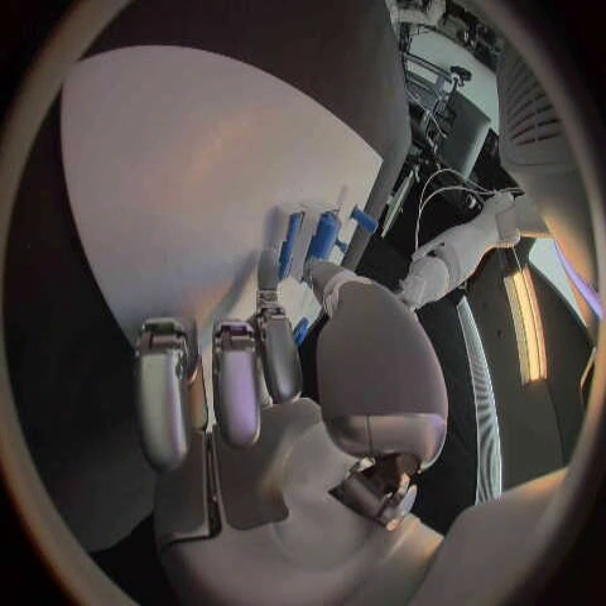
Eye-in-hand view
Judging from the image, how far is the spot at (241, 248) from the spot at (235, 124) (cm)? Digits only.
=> 6.4
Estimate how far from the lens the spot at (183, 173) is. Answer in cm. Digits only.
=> 5.6
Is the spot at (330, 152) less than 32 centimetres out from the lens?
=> Yes
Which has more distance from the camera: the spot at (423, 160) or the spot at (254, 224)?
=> spot at (423, 160)
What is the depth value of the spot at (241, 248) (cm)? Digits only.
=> 11.1
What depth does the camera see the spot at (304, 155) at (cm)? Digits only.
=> 11.2
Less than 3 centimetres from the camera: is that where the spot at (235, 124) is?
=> No
